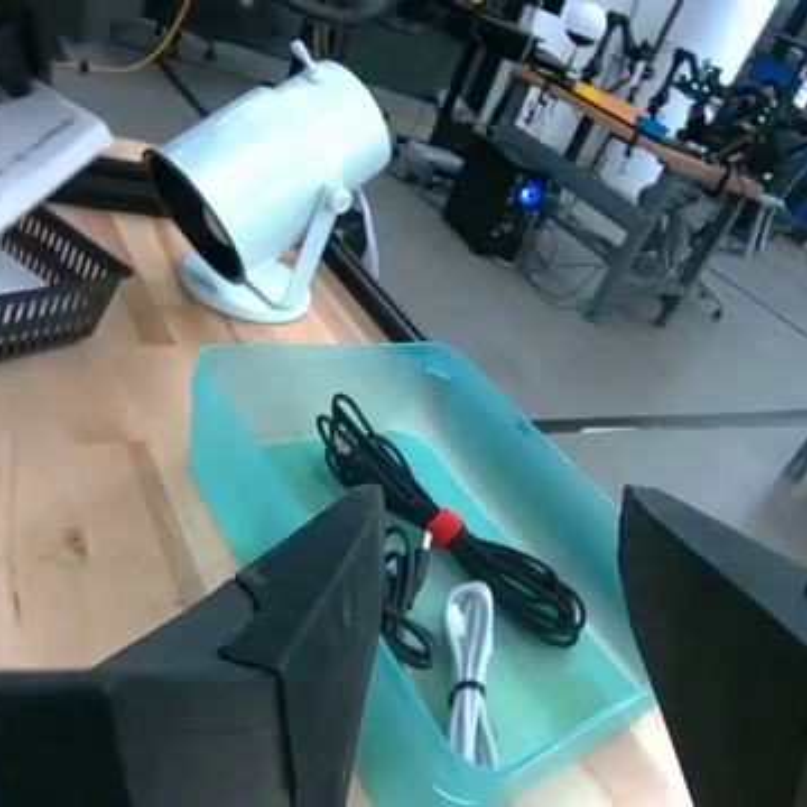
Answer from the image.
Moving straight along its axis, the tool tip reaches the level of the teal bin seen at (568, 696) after 0.196 meters.
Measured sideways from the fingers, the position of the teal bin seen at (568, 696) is 0.051 meters to the right.
